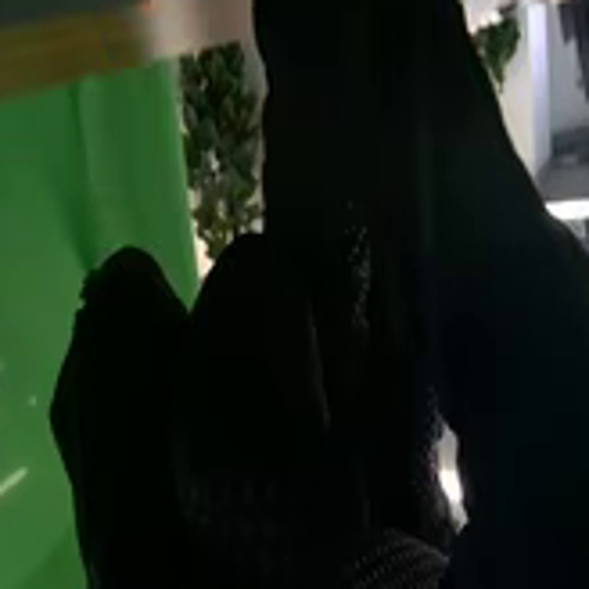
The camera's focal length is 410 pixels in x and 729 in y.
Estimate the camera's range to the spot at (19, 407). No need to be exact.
108 cm.
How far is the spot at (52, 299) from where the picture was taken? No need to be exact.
115 cm.
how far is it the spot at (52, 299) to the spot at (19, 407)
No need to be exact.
19 cm.
